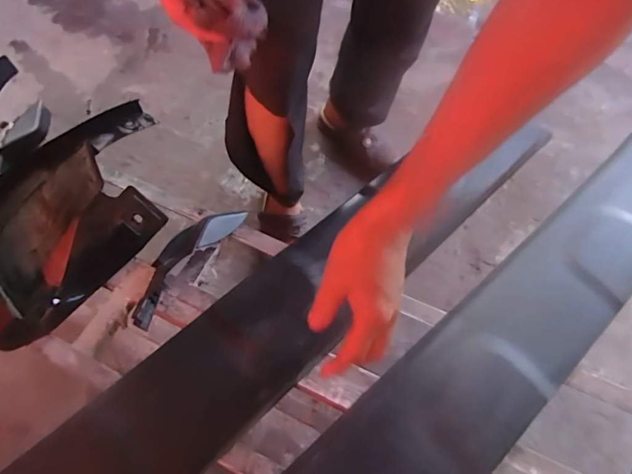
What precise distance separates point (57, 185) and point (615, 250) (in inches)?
29.28

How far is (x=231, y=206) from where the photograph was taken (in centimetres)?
100.8

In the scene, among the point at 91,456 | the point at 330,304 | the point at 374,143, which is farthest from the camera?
the point at 374,143

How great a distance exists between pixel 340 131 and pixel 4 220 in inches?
29.75

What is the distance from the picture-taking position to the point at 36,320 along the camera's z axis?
499mm

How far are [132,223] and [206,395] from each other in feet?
0.769

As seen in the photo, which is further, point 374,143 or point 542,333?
point 374,143

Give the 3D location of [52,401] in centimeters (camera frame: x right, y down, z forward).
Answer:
(-46.9, 29.0, 76.1)

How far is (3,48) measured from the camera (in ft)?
4.019

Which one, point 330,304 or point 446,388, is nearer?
point 330,304

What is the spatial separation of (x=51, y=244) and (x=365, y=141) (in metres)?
0.755

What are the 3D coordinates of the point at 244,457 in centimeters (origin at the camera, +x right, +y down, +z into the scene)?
(-7.8, 23.3, 47.6)

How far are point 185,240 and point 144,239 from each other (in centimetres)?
5.7

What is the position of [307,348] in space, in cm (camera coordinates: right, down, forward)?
(-1.2, 12.9, 52.1)

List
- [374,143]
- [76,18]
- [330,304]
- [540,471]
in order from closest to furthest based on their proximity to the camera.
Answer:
1. [330,304]
2. [540,471]
3. [374,143]
4. [76,18]

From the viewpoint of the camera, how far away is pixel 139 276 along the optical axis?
0.563 metres

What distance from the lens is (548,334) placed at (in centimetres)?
53.5

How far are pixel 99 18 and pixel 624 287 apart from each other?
1517mm

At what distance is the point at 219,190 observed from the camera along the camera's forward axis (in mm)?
1022

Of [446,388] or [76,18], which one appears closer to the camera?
[446,388]

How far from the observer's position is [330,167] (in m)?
1.105

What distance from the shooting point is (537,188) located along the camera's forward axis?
43.38 inches

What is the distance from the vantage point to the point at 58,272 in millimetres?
514
